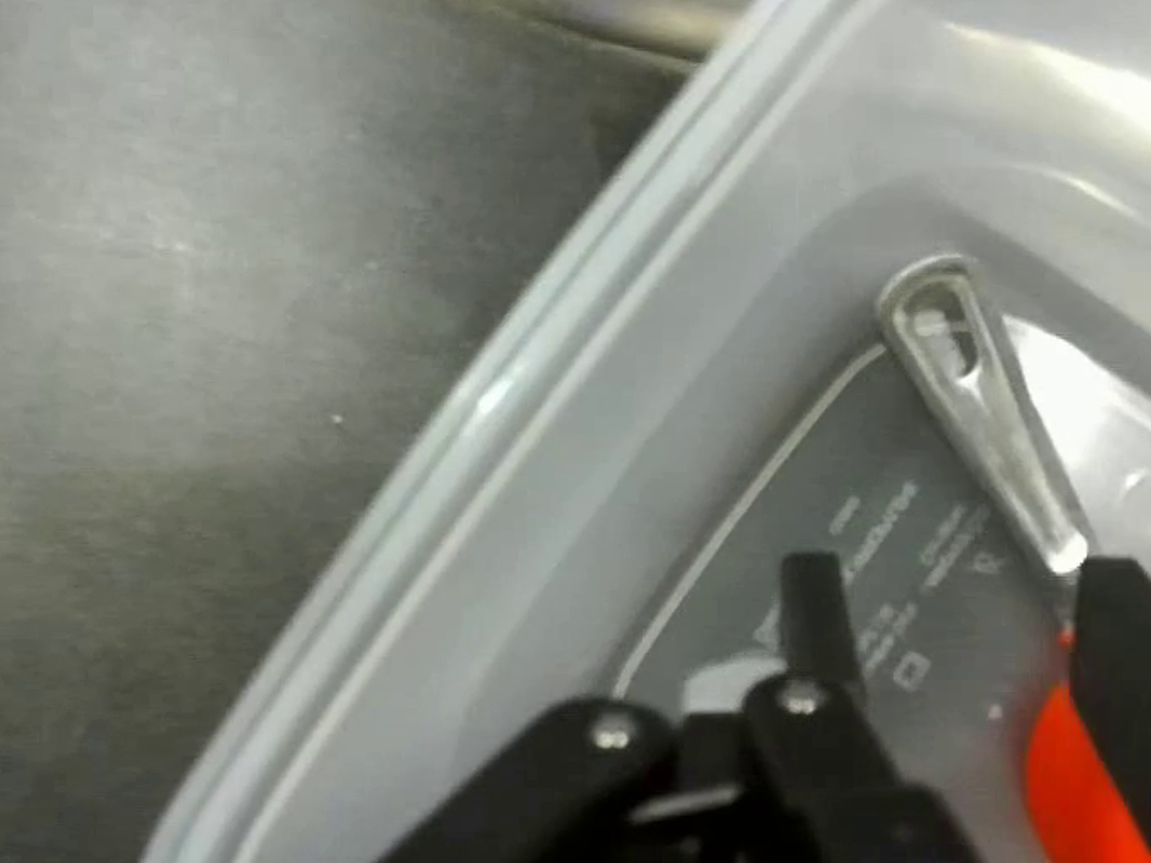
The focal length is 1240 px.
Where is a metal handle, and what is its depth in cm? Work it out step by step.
Location: (985, 411)
Edges: (954, 449), (1033, 402)
Size in pixels = √((1033 - 954)² + (449 - 402)²) = 92 px
True size ≈ 1.5 cm
Distance = focal length × true size / size in pixels = 1240 × 1.5 / 92 = 20.2 cm
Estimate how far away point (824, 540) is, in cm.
21.3
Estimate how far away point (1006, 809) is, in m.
0.214
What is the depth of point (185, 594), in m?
0.215
